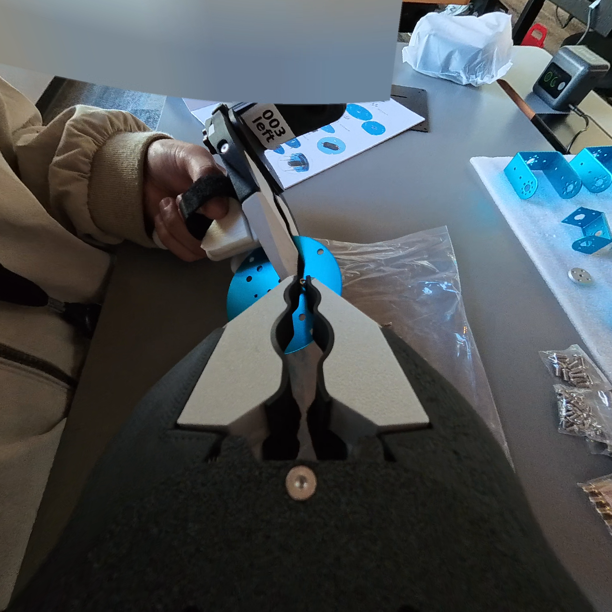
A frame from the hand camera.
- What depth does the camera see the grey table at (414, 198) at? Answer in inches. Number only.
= 12.5
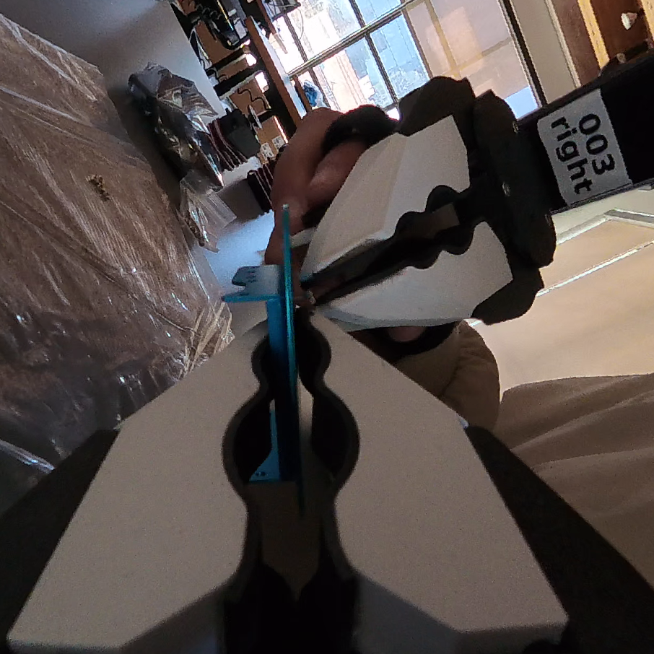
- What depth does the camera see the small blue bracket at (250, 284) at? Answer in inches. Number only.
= 5.3
